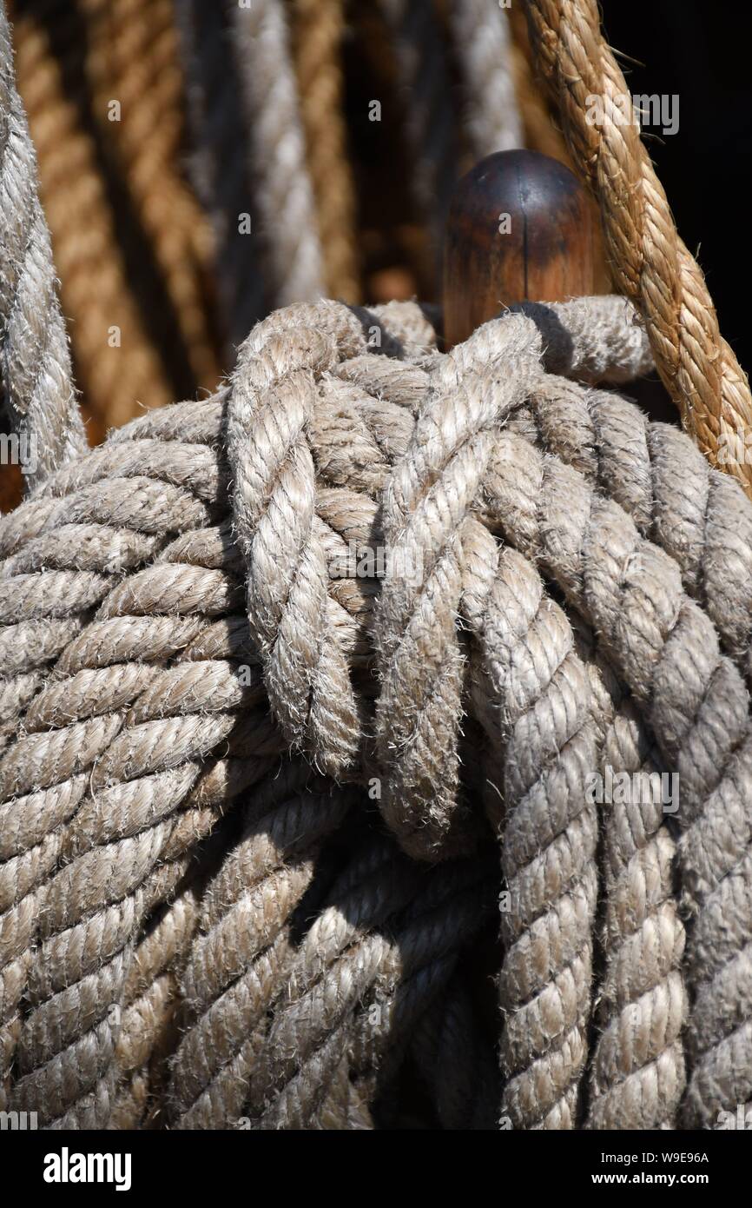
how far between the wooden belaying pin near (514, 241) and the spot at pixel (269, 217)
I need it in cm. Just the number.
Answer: 14.0
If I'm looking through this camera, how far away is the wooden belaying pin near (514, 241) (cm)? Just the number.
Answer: 46.1
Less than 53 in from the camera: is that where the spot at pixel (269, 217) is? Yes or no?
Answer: Yes
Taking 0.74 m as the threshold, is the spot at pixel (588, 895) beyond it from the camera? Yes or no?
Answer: No
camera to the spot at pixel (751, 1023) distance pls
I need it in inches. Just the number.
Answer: 14.6
